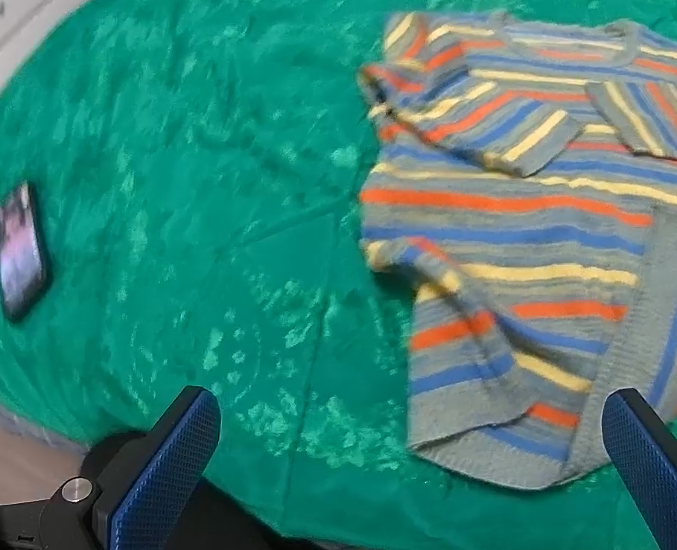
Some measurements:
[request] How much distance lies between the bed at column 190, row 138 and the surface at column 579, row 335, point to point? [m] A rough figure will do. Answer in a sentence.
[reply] The distance from the bed at column 190, row 138 to the surface at column 579, row 335 is 0.37 m.
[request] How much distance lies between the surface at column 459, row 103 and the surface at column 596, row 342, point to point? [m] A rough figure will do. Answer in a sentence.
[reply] The distance from the surface at column 459, row 103 to the surface at column 596, row 342 is 0.23 m.
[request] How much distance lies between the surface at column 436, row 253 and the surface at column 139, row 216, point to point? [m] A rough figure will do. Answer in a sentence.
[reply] The distance from the surface at column 436, row 253 to the surface at column 139, row 216 is 0.25 m.
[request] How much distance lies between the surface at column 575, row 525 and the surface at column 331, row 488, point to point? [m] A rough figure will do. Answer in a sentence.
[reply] The distance from the surface at column 575, row 525 to the surface at column 331, row 488 is 0.15 m.
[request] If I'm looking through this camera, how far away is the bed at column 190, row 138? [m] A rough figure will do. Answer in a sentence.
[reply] The camera sees the bed at column 190, row 138 at a depth of 0.41 m.
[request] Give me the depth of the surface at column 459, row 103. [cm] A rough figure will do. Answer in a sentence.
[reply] The surface at column 459, row 103 sits 37 cm from the camera.
